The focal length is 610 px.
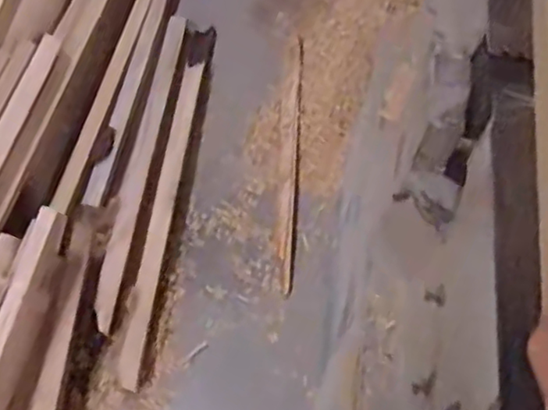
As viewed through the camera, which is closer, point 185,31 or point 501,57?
point 501,57

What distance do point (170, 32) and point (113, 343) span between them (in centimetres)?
85.1

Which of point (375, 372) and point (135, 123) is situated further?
point (135, 123)

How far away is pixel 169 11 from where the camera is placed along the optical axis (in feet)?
5.526

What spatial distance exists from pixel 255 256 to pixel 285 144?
0.307 m

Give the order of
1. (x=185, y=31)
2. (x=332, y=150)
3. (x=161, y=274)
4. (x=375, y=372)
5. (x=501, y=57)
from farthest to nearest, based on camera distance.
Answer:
(x=185, y=31), (x=332, y=150), (x=161, y=274), (x=375, y=372), (x=501, y=57)

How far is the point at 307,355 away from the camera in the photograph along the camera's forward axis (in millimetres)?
1271

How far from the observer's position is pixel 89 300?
49.26 inches

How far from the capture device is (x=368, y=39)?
5.055 ft

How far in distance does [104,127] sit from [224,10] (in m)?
0.506

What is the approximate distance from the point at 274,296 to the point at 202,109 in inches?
20.70

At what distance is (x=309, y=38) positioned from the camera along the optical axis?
5.465 ft

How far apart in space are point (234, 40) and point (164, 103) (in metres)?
0.298

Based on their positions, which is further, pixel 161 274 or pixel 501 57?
pixel 161 274

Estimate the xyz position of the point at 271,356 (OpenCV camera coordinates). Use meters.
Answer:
(-0.006, 0.316, 1.271)

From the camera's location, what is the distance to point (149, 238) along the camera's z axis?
1.354 meters

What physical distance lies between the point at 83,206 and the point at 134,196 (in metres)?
0.116

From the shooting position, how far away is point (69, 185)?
1.389 meters

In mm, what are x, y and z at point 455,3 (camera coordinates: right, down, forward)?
(265, -295, 889)

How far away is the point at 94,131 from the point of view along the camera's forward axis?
1.458 m

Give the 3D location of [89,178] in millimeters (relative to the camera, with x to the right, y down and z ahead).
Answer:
(-428, -62, 1412)

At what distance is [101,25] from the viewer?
5.108 ft

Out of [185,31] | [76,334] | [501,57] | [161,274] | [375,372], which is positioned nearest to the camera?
[501,57]
